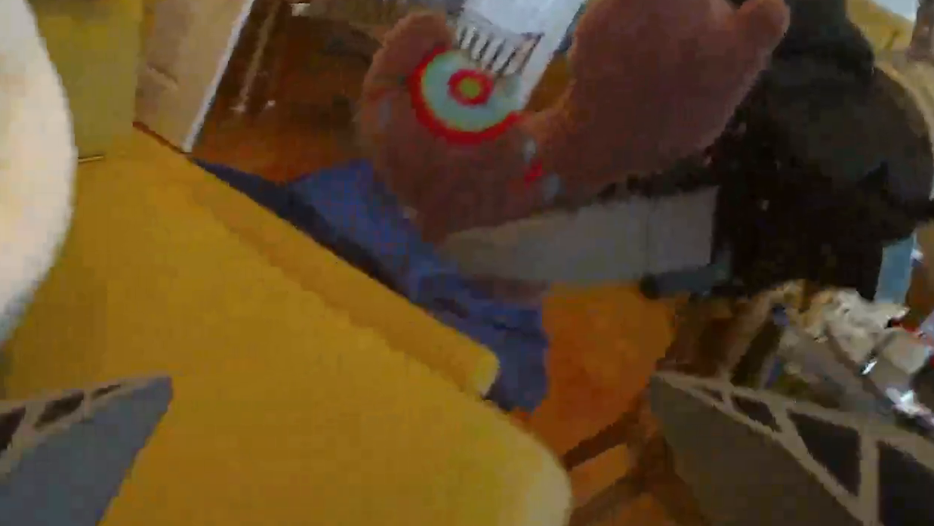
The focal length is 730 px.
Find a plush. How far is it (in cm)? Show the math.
Location: (667, 54)
Endpoints: (368, 151), (786, 13)
Span in pixels = sqrt((786 - 368)^2 + (151 - 13)^2) = 440 px
True span: about 11.1 cm
Depth = focal length * true span / span in pixels = 730 * 11.1 / 440 = 18.4 cm
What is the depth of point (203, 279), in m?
0.729
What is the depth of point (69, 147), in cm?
53.3
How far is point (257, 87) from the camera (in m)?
3.707
